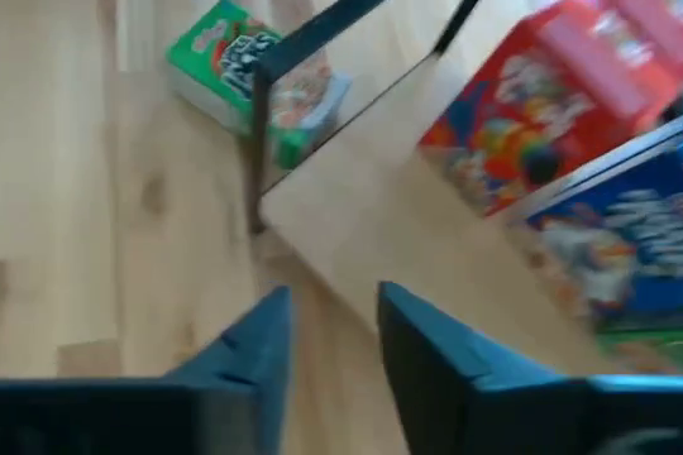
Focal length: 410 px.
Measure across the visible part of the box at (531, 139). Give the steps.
Actual size ≈ 12.3 cm
Edge pixels: (473, 208), (611, 44)
Size in the image = sqrt((611 - 473)^2 + (208 - 44)^2) = 214 px
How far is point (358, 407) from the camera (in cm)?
28.5
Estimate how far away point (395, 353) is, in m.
0.090
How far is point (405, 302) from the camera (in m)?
0.090
